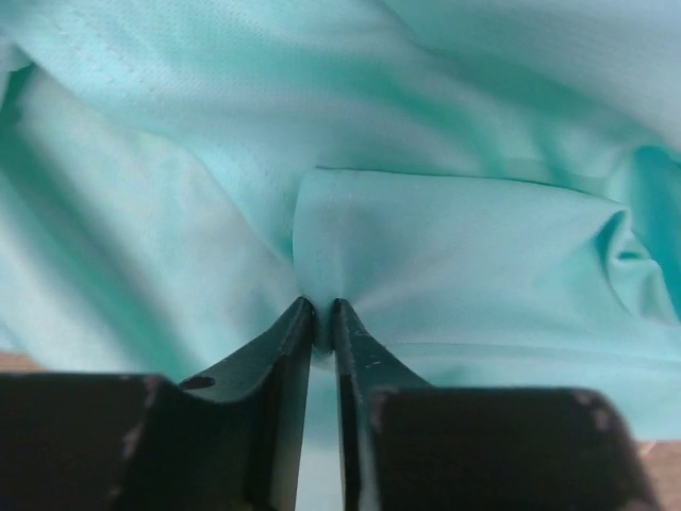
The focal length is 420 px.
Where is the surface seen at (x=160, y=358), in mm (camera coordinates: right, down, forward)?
(-69, 39, 161)

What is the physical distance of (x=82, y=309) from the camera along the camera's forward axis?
0.474ft

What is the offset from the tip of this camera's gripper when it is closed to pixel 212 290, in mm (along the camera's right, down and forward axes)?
(-43, -5, 12)

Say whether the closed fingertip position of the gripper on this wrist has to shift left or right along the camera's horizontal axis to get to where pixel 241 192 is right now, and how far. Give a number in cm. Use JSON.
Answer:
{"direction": "left", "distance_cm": 2.8}

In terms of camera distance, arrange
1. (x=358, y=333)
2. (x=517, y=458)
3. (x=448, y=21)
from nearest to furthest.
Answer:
(x=517, y=458), (x=358, y=333), (x=448, y=21)

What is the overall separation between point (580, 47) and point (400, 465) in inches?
5.75

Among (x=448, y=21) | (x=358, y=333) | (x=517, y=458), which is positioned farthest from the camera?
(x=448, y=21)

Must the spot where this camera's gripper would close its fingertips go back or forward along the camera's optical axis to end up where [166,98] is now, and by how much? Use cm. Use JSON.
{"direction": "back", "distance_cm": 2.6}

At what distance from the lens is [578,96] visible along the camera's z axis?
14.0 centimetres

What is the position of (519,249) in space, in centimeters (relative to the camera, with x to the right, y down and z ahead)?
(7.1, -0.3, 16.2)

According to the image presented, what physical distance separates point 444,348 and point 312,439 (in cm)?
7.5

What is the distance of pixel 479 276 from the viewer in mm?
164

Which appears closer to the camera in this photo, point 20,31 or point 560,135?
point 20,31

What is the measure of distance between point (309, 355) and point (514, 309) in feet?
0.300

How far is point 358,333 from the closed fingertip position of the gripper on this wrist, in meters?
0.044

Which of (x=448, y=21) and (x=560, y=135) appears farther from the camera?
(x=560, y=135)

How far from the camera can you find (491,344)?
0.176 metres

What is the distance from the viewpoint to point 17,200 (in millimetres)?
133

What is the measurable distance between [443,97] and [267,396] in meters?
0.120

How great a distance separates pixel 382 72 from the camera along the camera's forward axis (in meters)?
0.138

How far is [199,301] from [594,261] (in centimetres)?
16.2

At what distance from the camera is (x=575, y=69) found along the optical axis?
0.133m

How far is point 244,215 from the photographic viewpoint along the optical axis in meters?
0.151

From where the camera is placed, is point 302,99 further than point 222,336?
No

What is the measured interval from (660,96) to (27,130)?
207 millimetres

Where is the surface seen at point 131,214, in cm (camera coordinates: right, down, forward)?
(-7.4, -1.6, 14.9)

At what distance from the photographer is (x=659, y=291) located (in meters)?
0.176
